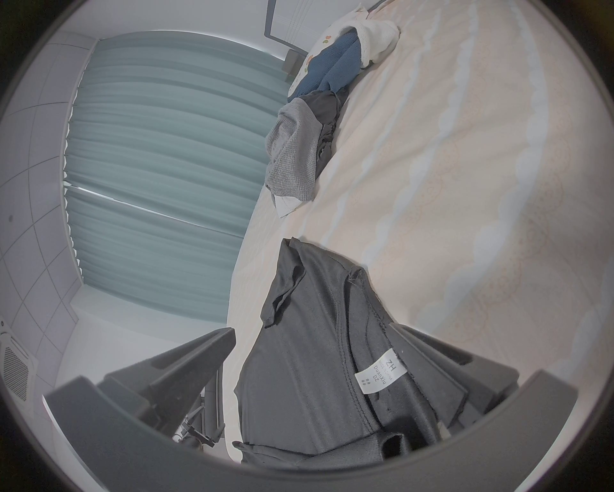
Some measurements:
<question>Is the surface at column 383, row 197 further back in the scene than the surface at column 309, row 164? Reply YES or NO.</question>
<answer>NO.</answer>
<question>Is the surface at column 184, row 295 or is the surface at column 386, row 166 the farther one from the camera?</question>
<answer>Comparing how far the surface at column 184, row 295 and the surface at column 386, row 166 are from the camera, the farther is the surface at column 184, row 295.</answer>
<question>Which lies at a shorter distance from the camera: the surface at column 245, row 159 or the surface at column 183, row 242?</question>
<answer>When the surface at column 245, row 159 and the surface at column 183, row 242 are compared by distance to the camera, the closer is the surface at column 245, row 159.</answer>
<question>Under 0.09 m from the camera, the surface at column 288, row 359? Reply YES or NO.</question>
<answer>NO.</answer>
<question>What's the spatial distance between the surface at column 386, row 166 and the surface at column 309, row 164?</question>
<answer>From the surface at column 386, row 166 to the surface at column 309, row 164 it is 0.140 m.</answer>
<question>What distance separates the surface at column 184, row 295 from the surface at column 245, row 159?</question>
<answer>Measured in 3D, the distance from the surface at column 184, row 295 to the surface at column 245, row 159 is 1.861 m.</answer>
